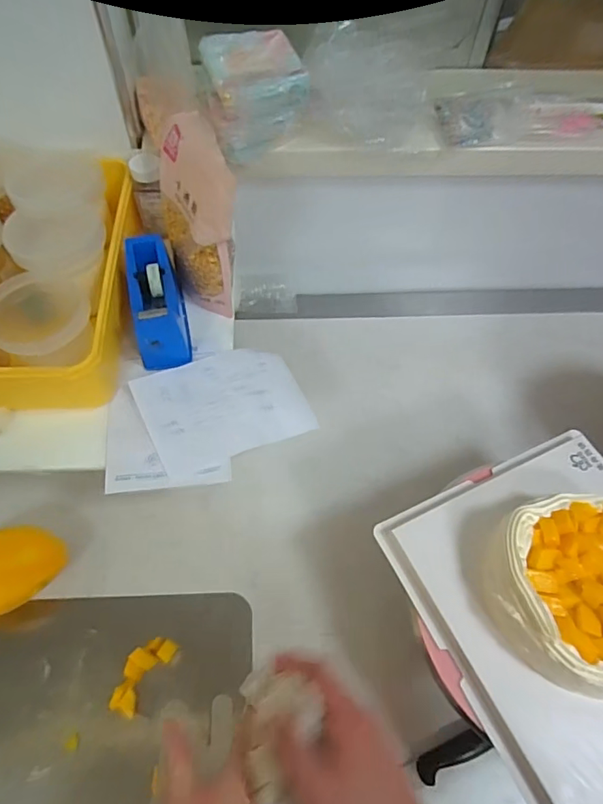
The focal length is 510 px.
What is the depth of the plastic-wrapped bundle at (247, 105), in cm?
60.1
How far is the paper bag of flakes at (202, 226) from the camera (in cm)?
58.0
